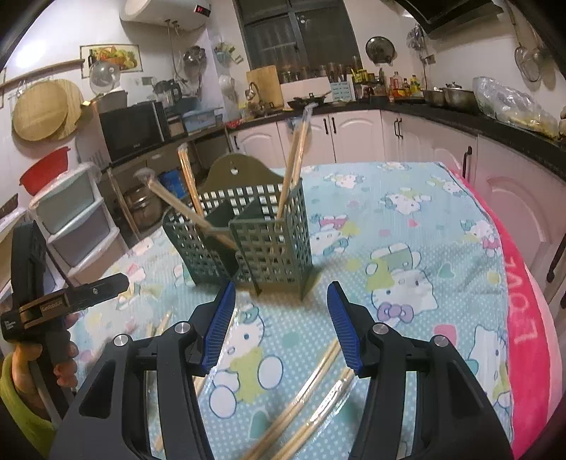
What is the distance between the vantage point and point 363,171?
55.7 centimetres

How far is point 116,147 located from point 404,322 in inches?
44.83

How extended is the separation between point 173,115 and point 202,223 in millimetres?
1255

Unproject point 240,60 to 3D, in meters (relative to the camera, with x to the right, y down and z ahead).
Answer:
(-0.420, -1.794, 1.717)

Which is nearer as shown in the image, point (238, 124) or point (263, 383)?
point (263, 383)

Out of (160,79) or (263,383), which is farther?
(160,79)

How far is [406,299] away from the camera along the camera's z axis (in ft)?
0.670

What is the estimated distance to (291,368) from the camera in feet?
0.575

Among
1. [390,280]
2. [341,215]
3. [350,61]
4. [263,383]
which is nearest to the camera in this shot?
[263,383]

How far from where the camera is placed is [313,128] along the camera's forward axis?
4.972 feet

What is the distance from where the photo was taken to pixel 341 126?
1.456 metres

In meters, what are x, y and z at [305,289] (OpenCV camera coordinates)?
(0.030, 0.069, 0.258)

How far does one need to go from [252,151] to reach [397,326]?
176.4 centimetres

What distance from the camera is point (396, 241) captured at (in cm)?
28.6

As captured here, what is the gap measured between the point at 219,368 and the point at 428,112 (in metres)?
0.936

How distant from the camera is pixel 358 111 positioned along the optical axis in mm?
1366

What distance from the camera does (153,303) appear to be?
11.27 inches
